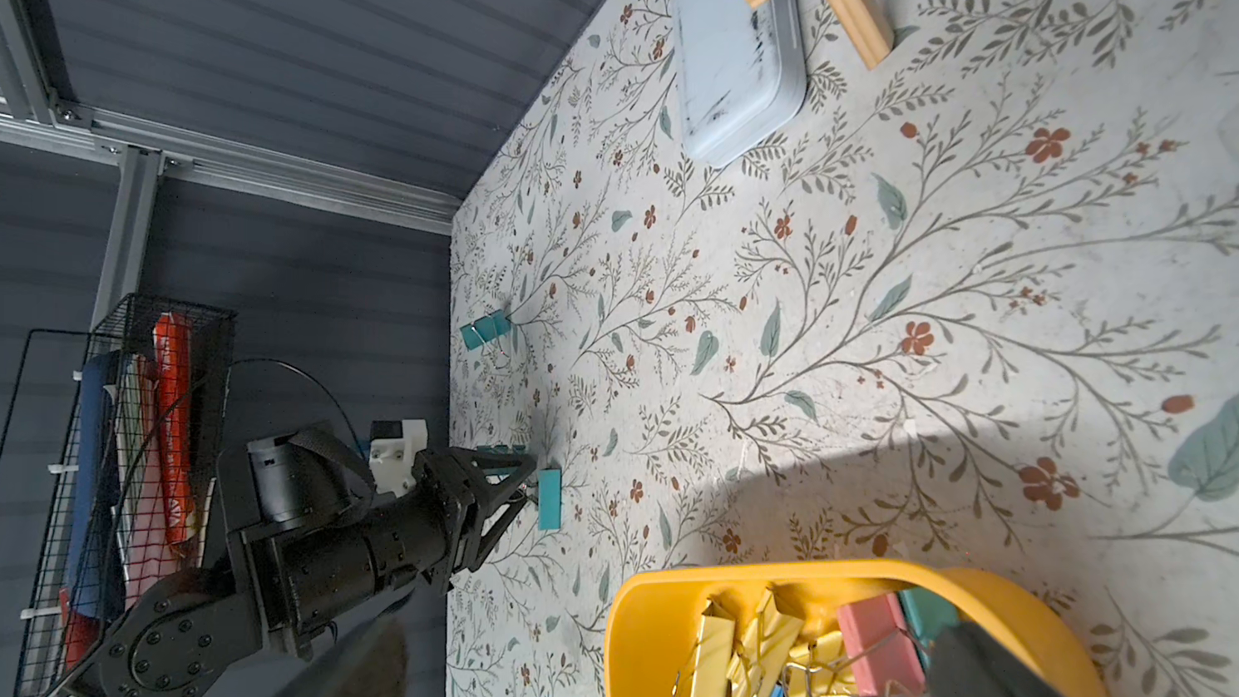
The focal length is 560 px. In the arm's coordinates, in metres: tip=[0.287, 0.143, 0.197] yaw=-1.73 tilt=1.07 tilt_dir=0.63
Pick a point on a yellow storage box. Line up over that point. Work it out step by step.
Yellow storage box: pixel (633, 663)
Going straight down, the gripper lands at: (1079, 549)
Offset right in the image ≈ -0.217 m
Offset up in the image ≈ -0.081 m
Image right, in the arm's axes = (cos(yaw), sin(yaw)) = (cos(-1.73), sin(-1.73)) = (-0.159, -0.987)
Image up, in the arm's axes = (-sin(yaw), cos(yaw)) = (0.987, -0.159)
Move = offset right × image right + offset up × image up = -0.217 × (-0.159, -0.987) + (-0.081) × (0.987, -0.159) = (-0.045, 0.227) m
Goal = tip + move = (0.287, 0.143) + (-0.045, 0.227) = (0.242, 0.370) m
Length of the move = √((-0.045)² + 0.227²) = 0.231 m
Lined up before moving (within 0.02 m)? 0.231 ≥ 0.02, so no
